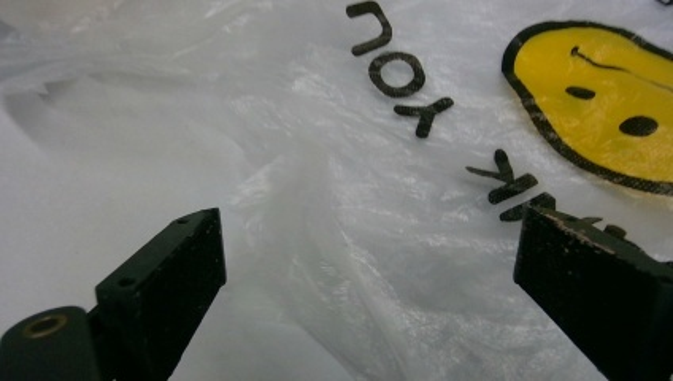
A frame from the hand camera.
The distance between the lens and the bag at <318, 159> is 15.2 cm.
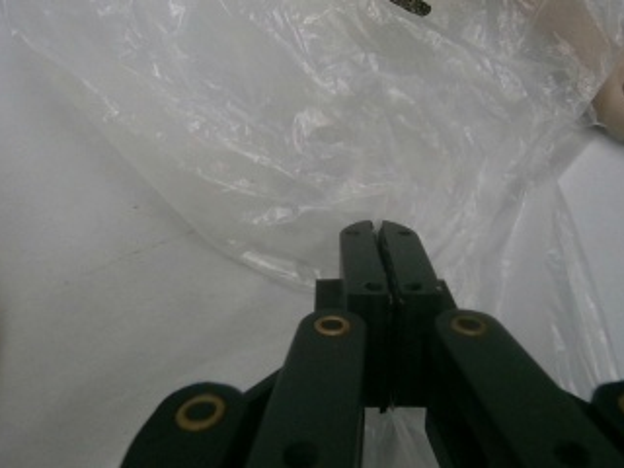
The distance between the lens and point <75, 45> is 16.7 cm.
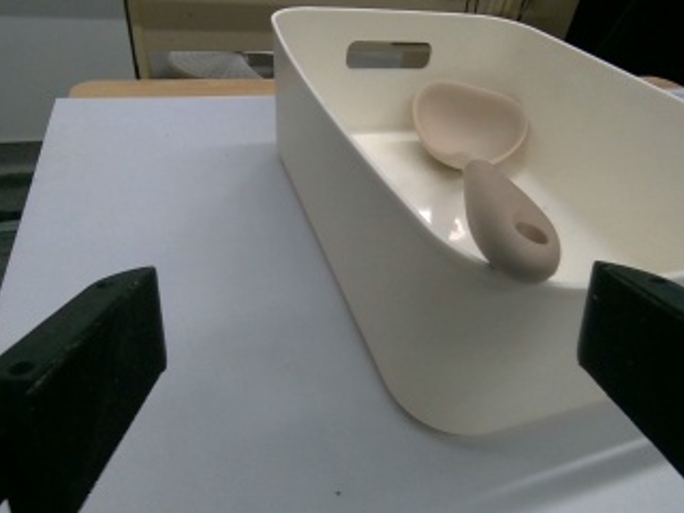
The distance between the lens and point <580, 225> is 31.5 cm.
